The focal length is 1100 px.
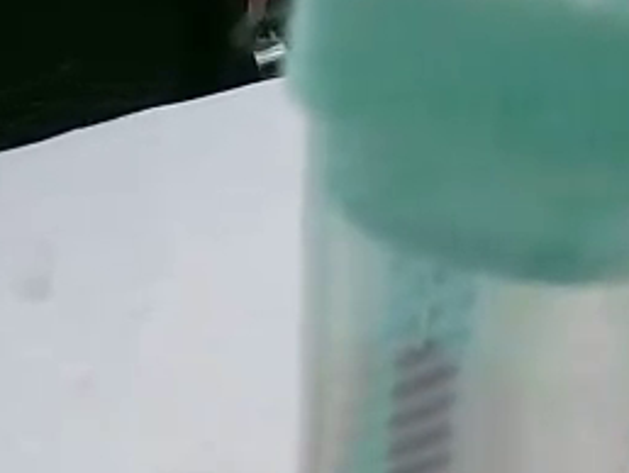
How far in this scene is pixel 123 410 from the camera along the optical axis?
1.105ft

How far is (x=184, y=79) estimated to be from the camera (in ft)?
2.386

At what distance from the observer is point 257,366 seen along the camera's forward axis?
0.350m

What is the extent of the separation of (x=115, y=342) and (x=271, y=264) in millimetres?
63

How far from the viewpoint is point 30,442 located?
0.328m

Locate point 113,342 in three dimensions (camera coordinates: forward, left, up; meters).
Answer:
(0.364, 0.066, -0.035)

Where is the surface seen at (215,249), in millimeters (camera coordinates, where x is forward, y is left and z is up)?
(403, 36, -5)

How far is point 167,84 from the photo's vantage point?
72.2 cm

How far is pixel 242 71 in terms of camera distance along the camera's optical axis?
74.7 centimetres

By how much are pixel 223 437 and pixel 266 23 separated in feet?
1.504

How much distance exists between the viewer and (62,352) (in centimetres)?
36.1

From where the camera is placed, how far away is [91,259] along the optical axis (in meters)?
0.402

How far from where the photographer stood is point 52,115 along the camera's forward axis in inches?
26.96

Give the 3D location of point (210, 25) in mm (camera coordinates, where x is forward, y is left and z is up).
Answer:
(720, 65, 133)

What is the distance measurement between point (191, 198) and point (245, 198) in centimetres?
2.1
